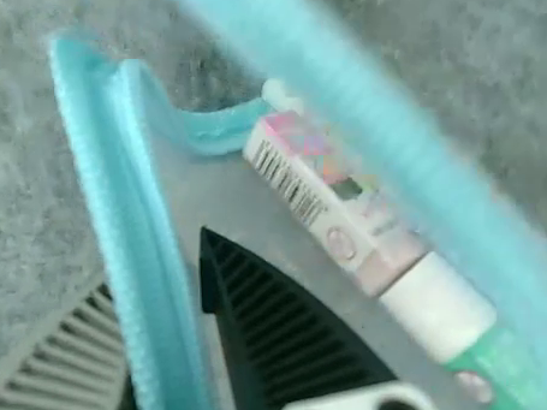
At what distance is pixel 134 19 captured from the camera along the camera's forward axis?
0.159m

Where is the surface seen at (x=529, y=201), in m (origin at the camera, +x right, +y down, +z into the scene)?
(0.087, -0.001, 0.192)

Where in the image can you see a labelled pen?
[343, 211]

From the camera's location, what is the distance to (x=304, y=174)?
0.155 m

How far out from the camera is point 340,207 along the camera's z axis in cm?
15.2

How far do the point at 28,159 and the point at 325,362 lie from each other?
114mm

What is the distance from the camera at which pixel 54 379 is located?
0.277 ft

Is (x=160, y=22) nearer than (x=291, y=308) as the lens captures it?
No

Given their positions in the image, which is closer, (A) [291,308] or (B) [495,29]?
(A) [291,308]

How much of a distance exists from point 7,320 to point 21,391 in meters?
0.094

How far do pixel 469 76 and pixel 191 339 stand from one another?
0.426 ft

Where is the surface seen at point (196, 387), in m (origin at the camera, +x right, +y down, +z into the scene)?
(-0.014, 0.034, 0.102)

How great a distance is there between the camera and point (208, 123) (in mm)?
164

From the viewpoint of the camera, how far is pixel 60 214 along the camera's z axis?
0.163m

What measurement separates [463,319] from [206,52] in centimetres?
10.6

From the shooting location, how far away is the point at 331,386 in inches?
3.44

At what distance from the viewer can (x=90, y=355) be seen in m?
0.091

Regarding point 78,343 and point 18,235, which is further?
point 18,235
